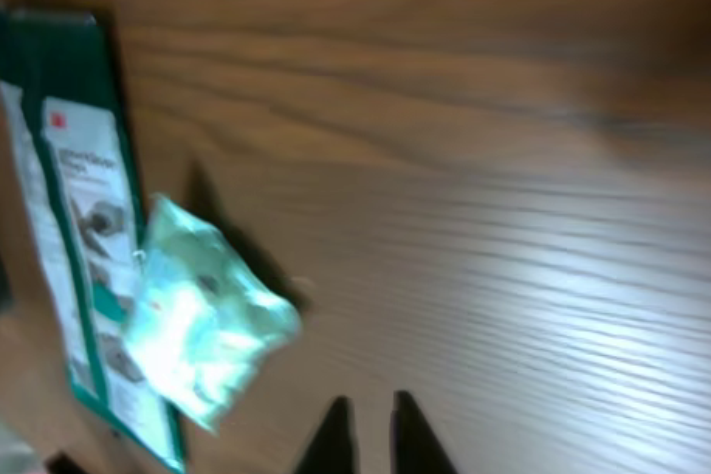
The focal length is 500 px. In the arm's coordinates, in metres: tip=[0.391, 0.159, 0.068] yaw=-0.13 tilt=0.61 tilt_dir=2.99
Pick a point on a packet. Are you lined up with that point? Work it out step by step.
Packet: at (208, 322)
Where the gripper would land if it went straight down: (511, 284)
Gap right in the image ≈ -0.118 m
Gap up in the image ≈ -0.044 m
Image right, in the arm's axes = (cos(yaw), sin(yaw)) = (cos(-0.13), sin(-0.13)) = (0.992, -0.130)
Image up, in the arm's axes = (-sin(yaw), cos(yaw)) = (0.130, 0.992)
Move = gap right · image right + gap up · image up = -0.118 · (0.992, -0.130) + (-0.044) · (0.130, 0.992) = (-0.123, -0.028) m
Goal = tip + move = (0.391, 0.159) + (-0.123, -0.028) = (0.268, 0.131) m
Length of the move = √((-0.123)² + (-0.028)²) = 0.126 m
Lined up (within 0.02 m)? 0.126 ≥ 0.02, so no
